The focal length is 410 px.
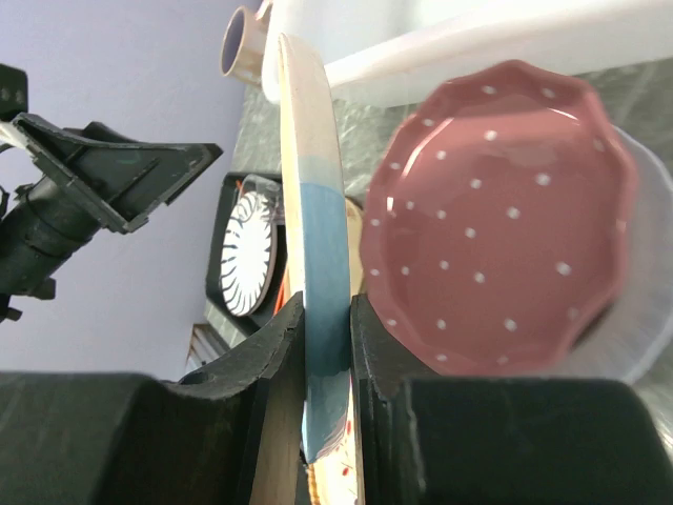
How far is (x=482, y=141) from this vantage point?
0.878 ft

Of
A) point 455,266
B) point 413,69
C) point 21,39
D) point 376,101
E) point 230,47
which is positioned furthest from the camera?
point 21,39

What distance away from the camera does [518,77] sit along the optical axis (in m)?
0.24

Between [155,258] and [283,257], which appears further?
[155,258]

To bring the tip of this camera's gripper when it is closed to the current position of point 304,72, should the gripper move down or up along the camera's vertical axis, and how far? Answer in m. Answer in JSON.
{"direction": "up", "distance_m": 0.079}

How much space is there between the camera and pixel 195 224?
83.9cm

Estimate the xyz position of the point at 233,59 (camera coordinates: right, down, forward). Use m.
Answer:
(-0.146, -0.253, 0.544)

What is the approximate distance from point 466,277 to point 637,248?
0.310 feet

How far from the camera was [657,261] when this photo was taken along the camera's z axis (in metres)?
0.19

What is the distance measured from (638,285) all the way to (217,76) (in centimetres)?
82.1

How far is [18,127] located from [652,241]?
384 millimetres

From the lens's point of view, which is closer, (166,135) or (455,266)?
(455,266)

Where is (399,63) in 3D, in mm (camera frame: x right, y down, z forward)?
(30, -104, 229)

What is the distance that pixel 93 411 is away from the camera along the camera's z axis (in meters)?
0.03

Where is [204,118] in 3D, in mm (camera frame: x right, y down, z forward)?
(-278, -263, 817)

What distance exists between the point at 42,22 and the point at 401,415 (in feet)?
2.90

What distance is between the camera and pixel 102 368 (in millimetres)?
795

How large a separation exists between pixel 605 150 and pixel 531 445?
212 millimetres

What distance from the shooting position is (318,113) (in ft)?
0.44

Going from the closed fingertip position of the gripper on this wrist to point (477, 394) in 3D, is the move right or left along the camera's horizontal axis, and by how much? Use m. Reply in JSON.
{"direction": "right", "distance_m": 0.016}

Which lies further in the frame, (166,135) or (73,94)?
(166,135)

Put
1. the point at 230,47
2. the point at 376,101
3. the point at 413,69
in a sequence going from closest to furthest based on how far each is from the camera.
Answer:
the point at 413,69 < the point at 376,101 < the point at 230,47

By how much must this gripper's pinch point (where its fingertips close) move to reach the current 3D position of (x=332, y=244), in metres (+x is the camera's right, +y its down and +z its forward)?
(0.002, -0.020, -0.022)

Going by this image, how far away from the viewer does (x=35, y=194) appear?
12.72 inches

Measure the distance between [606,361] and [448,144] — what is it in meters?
0.17

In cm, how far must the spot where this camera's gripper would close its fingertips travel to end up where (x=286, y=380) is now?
6.3

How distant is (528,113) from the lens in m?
0.24
